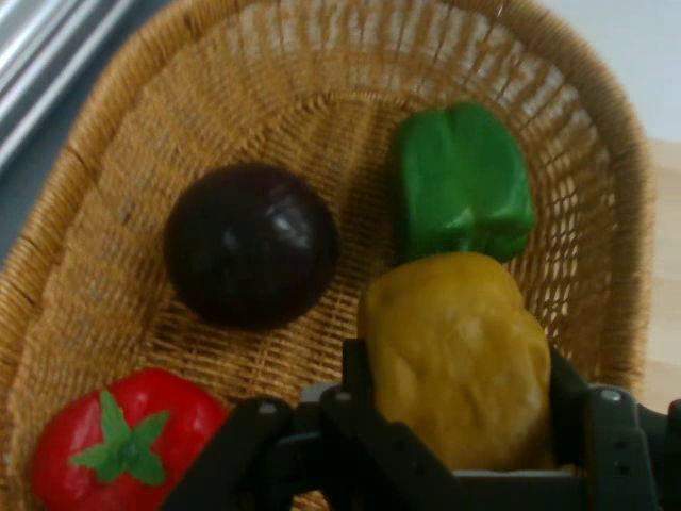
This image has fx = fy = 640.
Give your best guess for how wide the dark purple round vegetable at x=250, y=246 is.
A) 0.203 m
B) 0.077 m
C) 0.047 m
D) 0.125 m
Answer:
B
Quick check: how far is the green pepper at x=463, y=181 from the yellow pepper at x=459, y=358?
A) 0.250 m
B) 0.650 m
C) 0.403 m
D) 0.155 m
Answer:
D
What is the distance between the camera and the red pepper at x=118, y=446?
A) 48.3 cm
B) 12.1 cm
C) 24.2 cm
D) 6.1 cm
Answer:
C
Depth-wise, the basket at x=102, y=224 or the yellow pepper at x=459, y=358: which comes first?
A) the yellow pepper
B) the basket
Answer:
A
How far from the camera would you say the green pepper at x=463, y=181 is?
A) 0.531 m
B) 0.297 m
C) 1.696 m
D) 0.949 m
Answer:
B
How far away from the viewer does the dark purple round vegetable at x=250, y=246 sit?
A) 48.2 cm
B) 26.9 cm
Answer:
B
